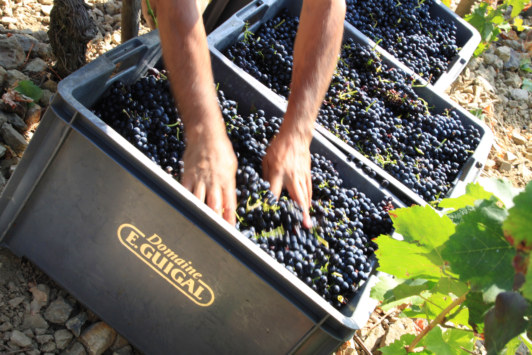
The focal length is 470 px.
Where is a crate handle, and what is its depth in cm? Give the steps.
Location: (123, 53)
Edges: (107, 58), (144, 47)
Span in the image = sqrt((144 - 107)^2 + (58 - 47)^2) = 39 px
Actual span ≈ 7.7 cm
Distance from the camera = focal length * actual span / span in the image = 470 * 7.7 / 39 = 92.8 cm
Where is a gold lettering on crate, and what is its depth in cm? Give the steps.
Location: (166, 264)
Edges: (119, 226), (213, 301)
Span in the image = sqrt((213 - 119)^2 + (301 - 226)^2) = 120 px
Actual span ≈ 20.7 cm
Distance from the camera = focal length * actual span / span in the image = 470 * 20.7 / 120 = 81.1 cm
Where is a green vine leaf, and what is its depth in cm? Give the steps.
Location: (482, 249)
Edges: (477, 201), (485, 290)
Span in the image = sqrt((485 - 477)^2 + (290 - 201)^2) = 89 px
Actual span ≈ 10.5 cm
Distance from the camera = focal length * actual span / span in the image = 470 * 10.5 / 89 = 55.4 cm
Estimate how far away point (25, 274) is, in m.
1.004
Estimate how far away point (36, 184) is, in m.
0.855
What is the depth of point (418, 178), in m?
1.162
